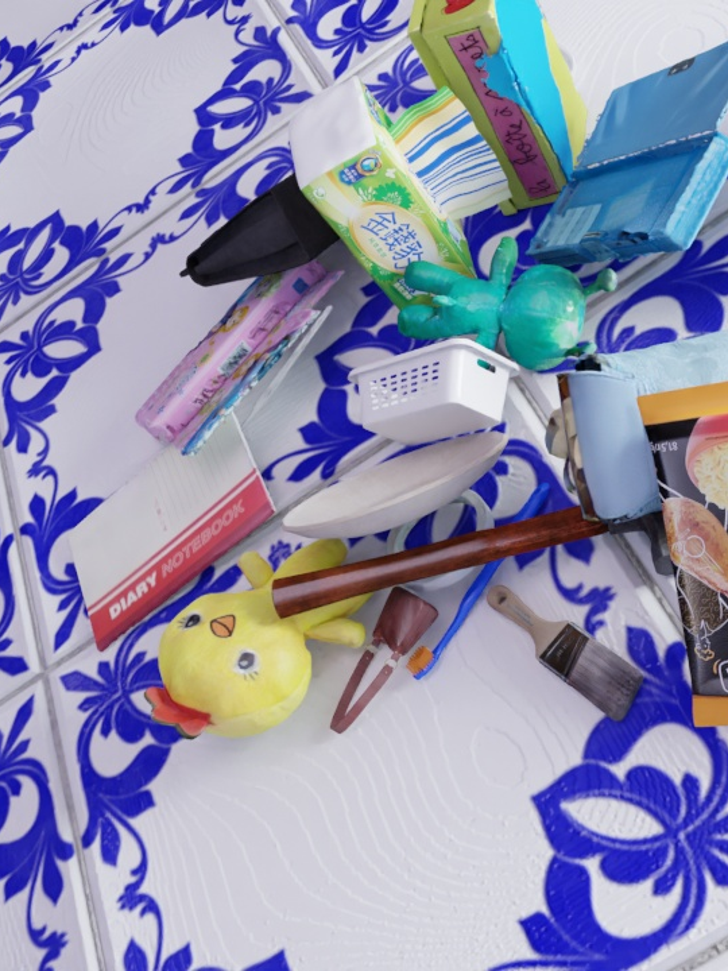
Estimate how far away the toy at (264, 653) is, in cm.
96.7
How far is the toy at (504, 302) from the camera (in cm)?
102.6
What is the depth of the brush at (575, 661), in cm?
88.4
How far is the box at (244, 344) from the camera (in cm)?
115.7
